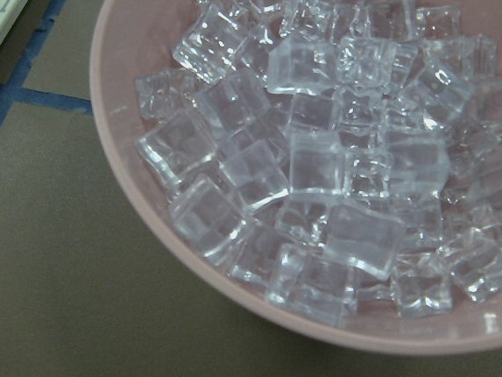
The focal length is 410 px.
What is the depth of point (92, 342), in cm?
18.7
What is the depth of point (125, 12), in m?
0.159
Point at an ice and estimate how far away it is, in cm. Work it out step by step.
Pixel: (421, 284)
Edge pixels: (418, 254), (423, 316)
Apparent size = √((423 − 418)² + (316 − 254)²) = 62 px
Real size ≈ 2.2 cm
Depth = focal length × real size ÷ apparent size = 410 × 2.2 ÷ 62 = 14.5 cm
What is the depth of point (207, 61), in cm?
17.8
